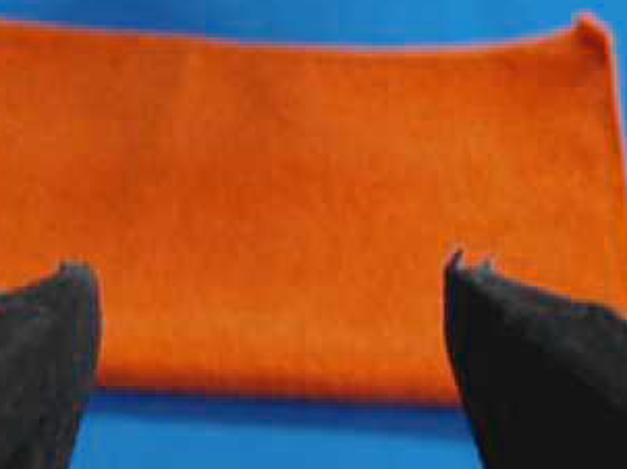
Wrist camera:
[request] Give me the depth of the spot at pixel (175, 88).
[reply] 45.0 cm.
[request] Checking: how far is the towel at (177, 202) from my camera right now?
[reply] 41.5 cm.
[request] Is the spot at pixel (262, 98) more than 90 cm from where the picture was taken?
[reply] No.
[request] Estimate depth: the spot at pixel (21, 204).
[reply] 42.0 cm.
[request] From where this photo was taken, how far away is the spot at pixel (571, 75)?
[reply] 46.9 cm.
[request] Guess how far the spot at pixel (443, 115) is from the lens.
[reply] 45.2 cm.
